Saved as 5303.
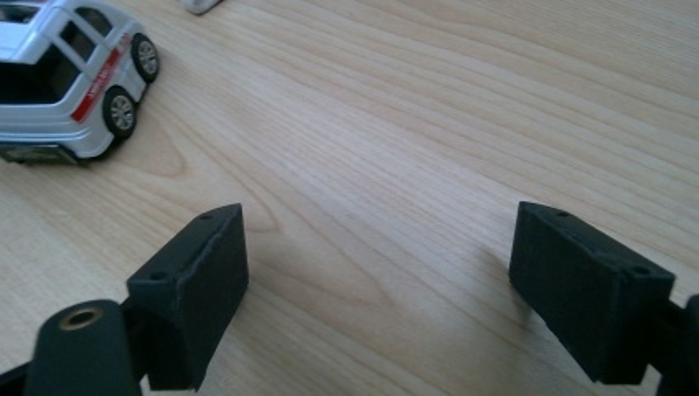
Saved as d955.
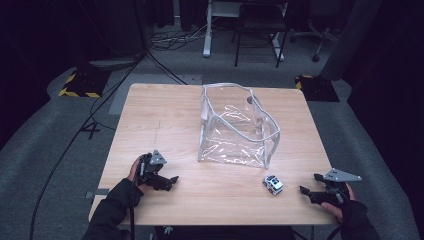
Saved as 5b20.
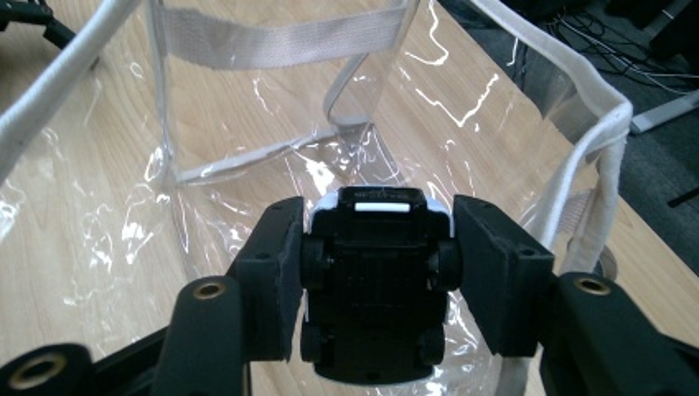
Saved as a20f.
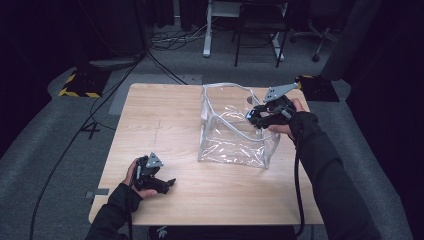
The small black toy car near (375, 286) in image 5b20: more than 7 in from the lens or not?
No.
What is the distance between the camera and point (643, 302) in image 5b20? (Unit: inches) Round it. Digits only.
12
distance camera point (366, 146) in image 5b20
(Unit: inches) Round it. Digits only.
13
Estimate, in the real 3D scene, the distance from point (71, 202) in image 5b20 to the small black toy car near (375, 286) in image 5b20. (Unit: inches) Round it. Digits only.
12
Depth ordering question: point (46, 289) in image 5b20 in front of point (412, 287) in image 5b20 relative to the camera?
No.
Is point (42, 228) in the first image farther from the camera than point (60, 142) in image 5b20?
No.
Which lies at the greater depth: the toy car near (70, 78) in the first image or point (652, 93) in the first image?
point (652, 93) in the first image
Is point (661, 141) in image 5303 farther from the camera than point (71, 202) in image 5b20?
No.
